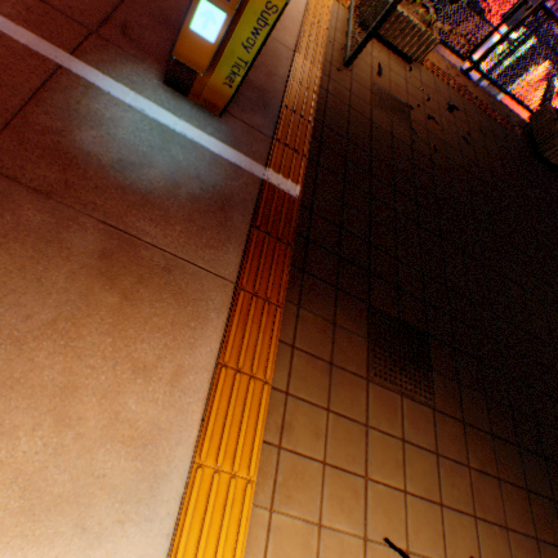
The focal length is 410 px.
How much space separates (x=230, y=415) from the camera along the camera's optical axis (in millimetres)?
2090

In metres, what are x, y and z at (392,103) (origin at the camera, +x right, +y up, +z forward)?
(1.33, 2.09, 4.97)

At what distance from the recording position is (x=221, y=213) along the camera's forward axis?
2.70 meters

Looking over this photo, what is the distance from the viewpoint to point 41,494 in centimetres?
154

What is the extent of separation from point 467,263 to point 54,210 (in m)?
3.63

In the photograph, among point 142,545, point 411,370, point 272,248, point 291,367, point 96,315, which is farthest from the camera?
point 411,370

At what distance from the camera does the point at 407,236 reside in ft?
12.5

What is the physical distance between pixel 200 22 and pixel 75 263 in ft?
5.08

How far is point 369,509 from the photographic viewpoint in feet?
7.59

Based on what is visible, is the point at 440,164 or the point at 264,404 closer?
the point at 264,404

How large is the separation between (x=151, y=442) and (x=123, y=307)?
0.67 m

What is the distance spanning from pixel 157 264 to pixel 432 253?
263 centimetres

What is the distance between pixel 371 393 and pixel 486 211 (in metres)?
3.22

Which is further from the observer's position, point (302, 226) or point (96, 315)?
point (302, 226)

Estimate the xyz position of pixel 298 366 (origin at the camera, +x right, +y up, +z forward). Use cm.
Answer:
(11, -52, 249)

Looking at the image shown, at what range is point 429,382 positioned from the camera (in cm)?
306

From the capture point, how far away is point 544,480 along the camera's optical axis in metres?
3.25

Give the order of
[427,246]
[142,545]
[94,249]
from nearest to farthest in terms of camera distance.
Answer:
1. [142,545]
2. [94,249]
3. [427,246]

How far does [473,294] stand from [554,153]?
4239mm

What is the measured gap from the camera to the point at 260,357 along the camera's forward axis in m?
2.36

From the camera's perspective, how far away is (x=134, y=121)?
8.71 feet

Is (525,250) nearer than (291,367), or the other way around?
(291,367)

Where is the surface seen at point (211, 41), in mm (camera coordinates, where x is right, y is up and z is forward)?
(-404, 1415, 2398)
